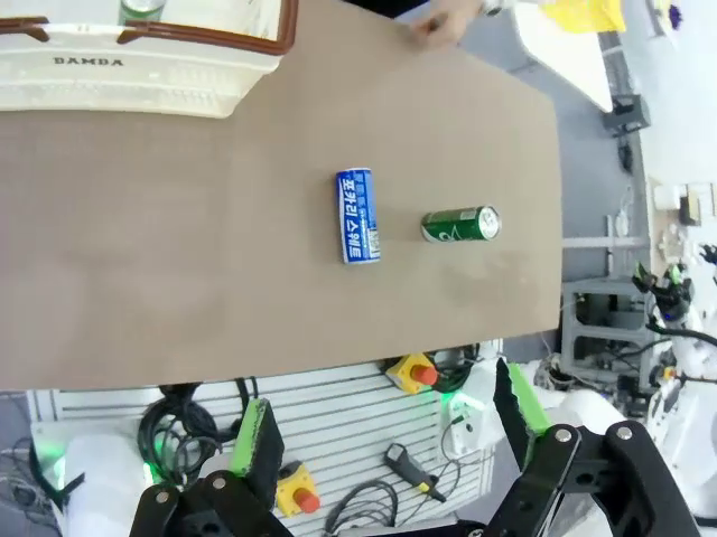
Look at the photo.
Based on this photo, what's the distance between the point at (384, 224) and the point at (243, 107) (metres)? About 0.280 metres apart.
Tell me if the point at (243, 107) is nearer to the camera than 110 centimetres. Yes
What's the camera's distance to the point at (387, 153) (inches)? 25.1 inches or so.
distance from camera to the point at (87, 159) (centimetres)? 40.0 centimetres or so.
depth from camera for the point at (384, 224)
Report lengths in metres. It's about 0.639 metres away.
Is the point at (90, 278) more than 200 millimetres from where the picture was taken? Yes
